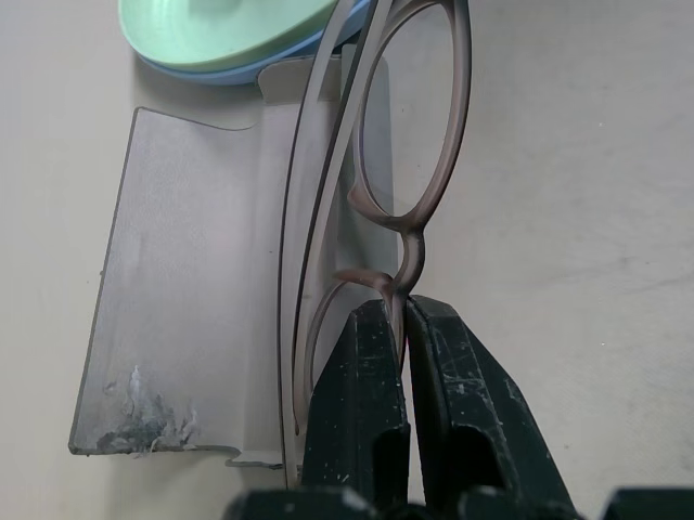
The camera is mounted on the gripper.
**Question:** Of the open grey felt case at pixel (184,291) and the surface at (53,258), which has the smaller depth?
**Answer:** The open grey felt case at pixel (184,291).

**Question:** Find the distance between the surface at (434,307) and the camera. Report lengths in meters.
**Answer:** About 0.091 meters.

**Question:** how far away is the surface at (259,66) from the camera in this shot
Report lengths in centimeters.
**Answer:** About 19.5 centimeters.

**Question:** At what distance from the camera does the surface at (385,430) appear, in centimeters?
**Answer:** About 6.2 centimeters.

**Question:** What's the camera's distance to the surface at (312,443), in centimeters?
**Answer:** About 6.2 centimeters.

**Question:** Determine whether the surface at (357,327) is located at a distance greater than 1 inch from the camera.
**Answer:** Yes.

